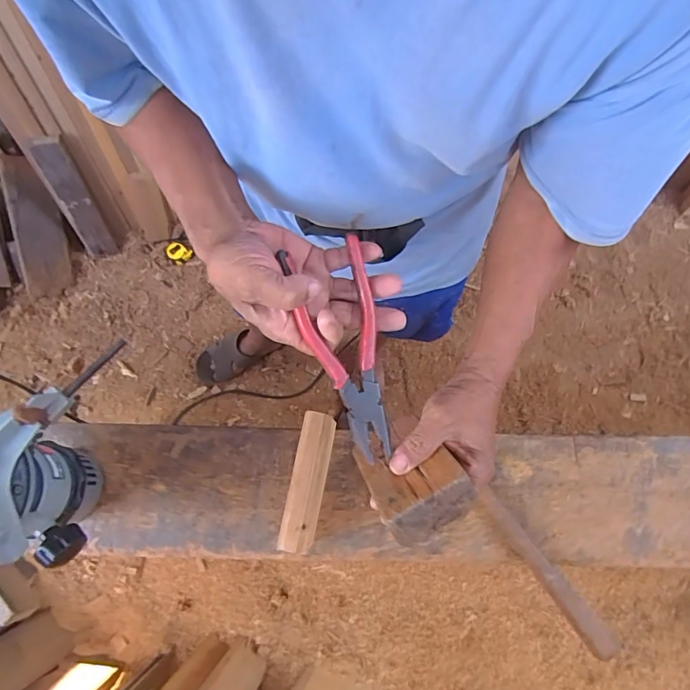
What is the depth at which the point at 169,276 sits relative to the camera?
4.616 feet

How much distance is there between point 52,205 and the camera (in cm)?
134.3

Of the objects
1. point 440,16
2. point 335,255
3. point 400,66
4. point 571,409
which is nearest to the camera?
point 440,16

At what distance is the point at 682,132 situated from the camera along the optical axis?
285 millimetres

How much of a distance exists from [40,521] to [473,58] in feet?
2.046

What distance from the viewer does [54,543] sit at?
50.8 centimetres

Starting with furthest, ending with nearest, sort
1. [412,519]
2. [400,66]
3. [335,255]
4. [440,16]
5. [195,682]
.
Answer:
1. [195,682]
2. [335,255]
3. [412,519]
4. [400,66]
5. [440,16]

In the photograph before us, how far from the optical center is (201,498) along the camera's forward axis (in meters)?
0.655

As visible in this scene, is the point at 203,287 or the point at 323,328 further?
the point at 203,287

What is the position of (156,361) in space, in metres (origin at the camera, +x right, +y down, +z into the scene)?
(-0.558, 0.049, 1.345)

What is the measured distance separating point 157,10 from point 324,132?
121 millimetres

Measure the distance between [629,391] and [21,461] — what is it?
4.718 feet

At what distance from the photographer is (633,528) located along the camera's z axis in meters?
0.629

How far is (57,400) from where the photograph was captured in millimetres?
496

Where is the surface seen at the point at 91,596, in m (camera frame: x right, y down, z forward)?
(-0.590, 0.586, 1.060)

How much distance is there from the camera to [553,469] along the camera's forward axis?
0.649 m

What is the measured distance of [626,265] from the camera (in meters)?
1.393

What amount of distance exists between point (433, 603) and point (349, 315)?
0.733 metres

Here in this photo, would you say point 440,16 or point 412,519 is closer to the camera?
point 440,16

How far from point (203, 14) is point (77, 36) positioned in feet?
0.396

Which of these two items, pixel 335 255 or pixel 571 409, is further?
pixel 571 409

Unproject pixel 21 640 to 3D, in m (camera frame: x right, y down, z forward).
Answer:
(-0.658, 0.600, 0.925)

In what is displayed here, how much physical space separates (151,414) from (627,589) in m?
1.172
